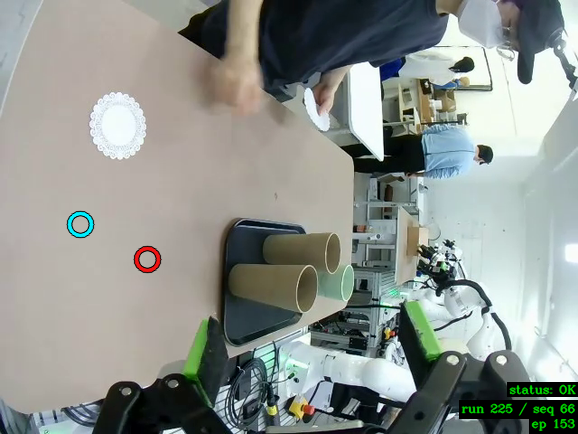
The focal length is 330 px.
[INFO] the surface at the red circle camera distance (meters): 0.5
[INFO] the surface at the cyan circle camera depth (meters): 0.4
